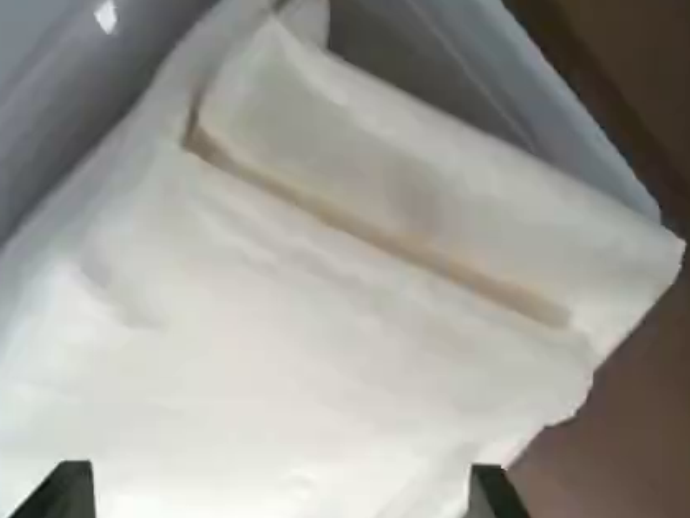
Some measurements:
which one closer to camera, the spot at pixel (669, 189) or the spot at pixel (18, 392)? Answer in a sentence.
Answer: The spot at pixel (18, 392) is closer.
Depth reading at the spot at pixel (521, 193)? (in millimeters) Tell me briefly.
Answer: Estimated at 190 mm.
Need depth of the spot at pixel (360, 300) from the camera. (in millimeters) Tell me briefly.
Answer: 189 mm, roughly.
